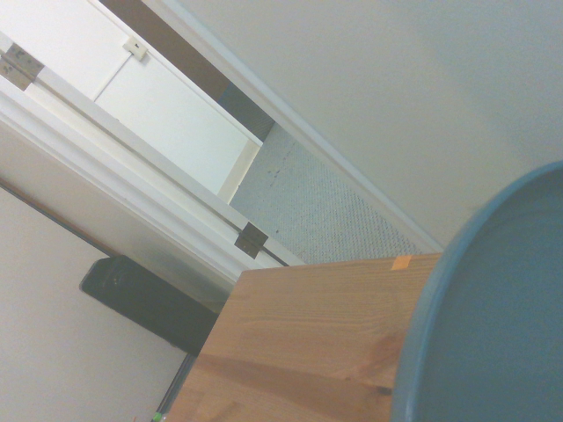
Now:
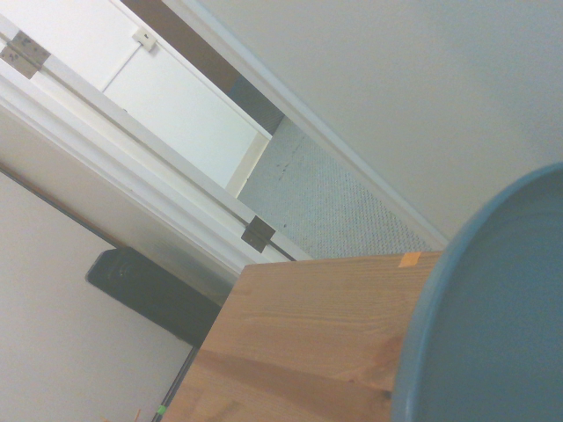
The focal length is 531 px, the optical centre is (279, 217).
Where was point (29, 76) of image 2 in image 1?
[23, 88]
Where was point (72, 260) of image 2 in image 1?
[66, 269]
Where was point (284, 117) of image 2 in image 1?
[274, 123]
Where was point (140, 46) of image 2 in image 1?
[130, 55]
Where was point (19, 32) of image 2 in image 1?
[13, 44]
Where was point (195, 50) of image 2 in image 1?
[185, 58]
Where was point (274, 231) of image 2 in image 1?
[266, 237]
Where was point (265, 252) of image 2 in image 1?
[258, 258]
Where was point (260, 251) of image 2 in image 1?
[254, 256]
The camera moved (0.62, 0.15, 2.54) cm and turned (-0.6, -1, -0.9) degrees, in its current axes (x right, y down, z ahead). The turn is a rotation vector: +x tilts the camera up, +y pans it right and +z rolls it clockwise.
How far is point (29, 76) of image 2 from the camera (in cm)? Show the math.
Same point in image 1: (23, 88)
Lens distortion: small
With the camera's turn undone = (23, 88) rotated by (0.6, 1, 0.9) degrees = (36, 79)
Shift in x = 36 − 29 = 7 px, too small to triangulate
Depth by eye ≈ 161.6 cm
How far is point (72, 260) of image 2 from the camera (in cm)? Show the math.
Same point in image 1: (66, 269)
Lens distortion: small
With the camera's turn undone = (66, 269) rotated by (0.6, 1, 0.9) degrees = (76, 260)
Shift in x = 76 − 72 = 4 px, too small to triangulate
Depth by eye ≈ 220.5 cm
